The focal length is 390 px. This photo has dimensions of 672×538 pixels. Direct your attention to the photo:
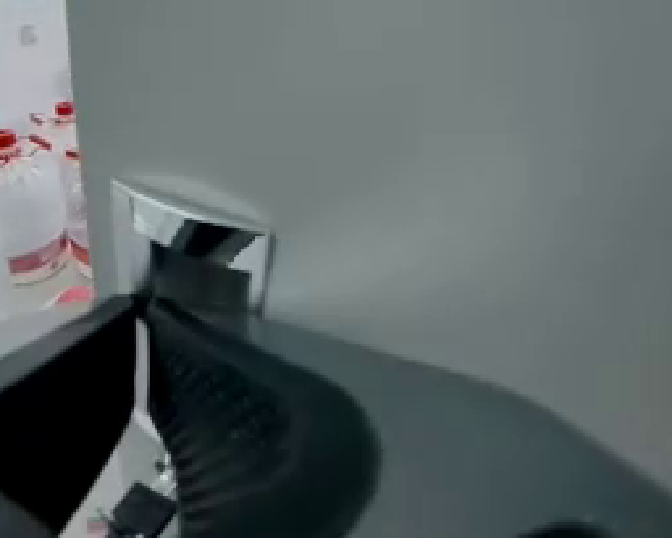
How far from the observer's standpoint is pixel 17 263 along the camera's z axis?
2.474 ft

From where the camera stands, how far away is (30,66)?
785 millimetres

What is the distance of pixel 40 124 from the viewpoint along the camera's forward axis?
0.796 m

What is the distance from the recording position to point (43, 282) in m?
0.837
